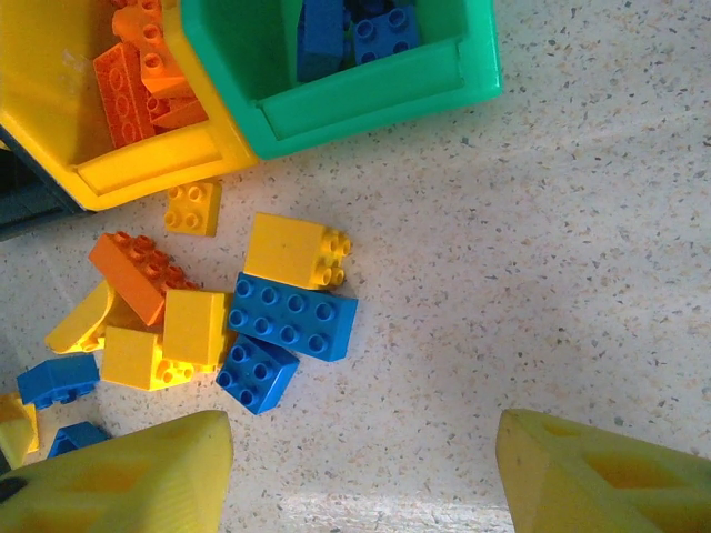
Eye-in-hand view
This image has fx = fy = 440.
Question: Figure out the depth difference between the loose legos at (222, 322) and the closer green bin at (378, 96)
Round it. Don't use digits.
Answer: four centimetres

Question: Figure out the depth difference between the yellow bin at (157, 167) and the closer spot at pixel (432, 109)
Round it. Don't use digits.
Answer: four centimetres

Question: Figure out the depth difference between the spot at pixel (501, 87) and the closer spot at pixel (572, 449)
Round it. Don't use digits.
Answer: eleven centimetres

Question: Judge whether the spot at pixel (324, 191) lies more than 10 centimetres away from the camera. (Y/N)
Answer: Y

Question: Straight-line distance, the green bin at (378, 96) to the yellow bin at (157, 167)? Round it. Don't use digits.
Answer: thirteen centimetres

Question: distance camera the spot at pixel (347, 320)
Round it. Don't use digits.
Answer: twenty-two centimetres

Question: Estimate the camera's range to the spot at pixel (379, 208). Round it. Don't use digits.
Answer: twenty-three centimetres

